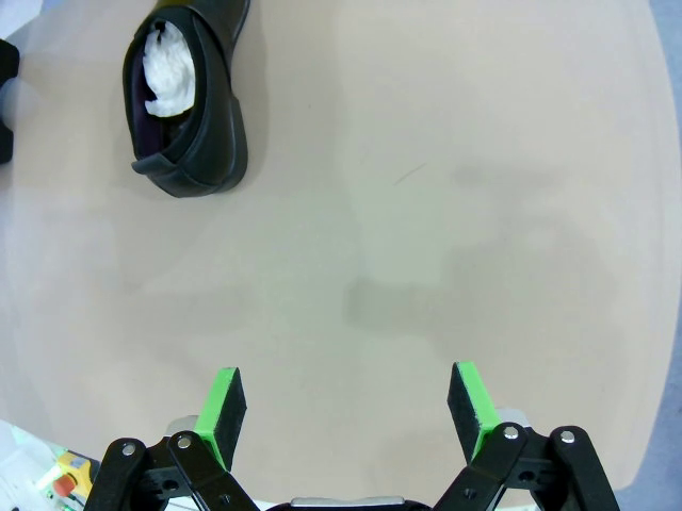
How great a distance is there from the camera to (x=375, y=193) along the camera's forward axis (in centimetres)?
28.6

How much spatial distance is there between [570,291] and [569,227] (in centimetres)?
5.1

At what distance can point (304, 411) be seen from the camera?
1.049 ft

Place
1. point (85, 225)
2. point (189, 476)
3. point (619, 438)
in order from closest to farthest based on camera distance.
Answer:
point (189, 476), point (619, 438), point (85, 225)

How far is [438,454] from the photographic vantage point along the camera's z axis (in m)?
0.307

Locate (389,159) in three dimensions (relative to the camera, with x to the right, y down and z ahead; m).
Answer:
(0.036, -0.077, 0.281)

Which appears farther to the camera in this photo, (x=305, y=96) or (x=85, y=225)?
(x=85, y=225)

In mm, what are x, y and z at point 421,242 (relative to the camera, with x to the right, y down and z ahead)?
(60, -16, 285)

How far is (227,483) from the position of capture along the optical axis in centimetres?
7.5

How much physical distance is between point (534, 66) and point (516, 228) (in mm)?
132

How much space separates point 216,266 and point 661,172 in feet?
1.286

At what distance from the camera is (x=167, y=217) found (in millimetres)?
316

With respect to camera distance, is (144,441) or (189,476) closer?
(189,476)

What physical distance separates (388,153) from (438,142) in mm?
39

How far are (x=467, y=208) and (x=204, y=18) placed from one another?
0.230m

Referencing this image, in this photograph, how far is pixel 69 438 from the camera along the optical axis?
385 millimetres

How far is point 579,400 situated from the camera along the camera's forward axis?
280 millimetres

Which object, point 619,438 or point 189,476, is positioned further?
point 619,438

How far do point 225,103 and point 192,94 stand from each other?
3.2 cm

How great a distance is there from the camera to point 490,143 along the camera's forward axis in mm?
267

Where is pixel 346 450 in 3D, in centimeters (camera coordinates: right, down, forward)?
(0.5, 16.8, 31.9)

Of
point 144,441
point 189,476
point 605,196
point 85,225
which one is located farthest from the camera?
point 144,441

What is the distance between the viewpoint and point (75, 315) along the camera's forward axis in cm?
35.1
